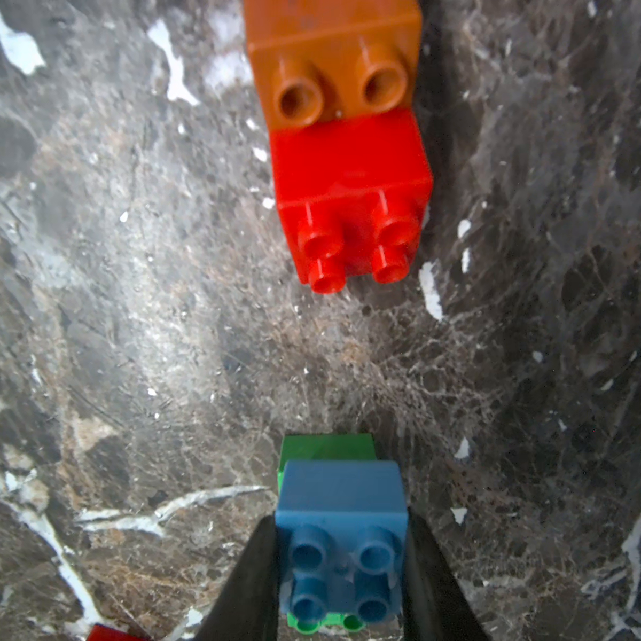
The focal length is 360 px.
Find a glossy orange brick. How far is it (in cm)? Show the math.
Pixel: (330, 52)
Opposite edges: (251, 65), (416, 65)
Span in pixels = 416 - 251 = 165 px
Real span ≈ 3.2 cm
Depth = focal length × real span / span in pixels = 360 × 3.2 / 165 = 7.0 cm
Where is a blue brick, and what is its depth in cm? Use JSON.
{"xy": [341, 510], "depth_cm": 8.7}
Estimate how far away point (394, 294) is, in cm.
11.5
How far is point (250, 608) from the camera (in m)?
0.065
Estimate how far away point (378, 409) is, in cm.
12.7
